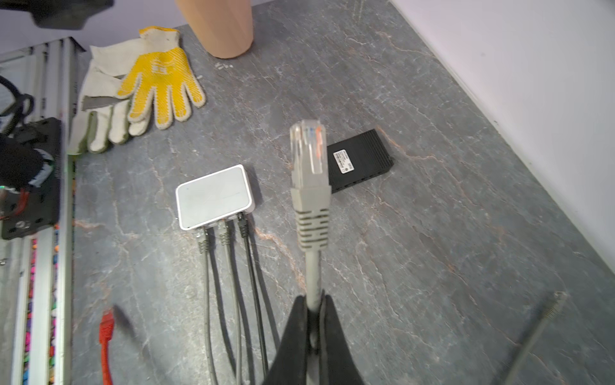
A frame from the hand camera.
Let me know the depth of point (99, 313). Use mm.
Around 286 millimetres

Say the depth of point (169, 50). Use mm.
Around 451 millimetres

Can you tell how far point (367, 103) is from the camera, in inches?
Around 16.1 inches

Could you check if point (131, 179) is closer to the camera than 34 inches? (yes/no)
Yes

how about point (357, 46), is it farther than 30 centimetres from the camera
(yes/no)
Yes

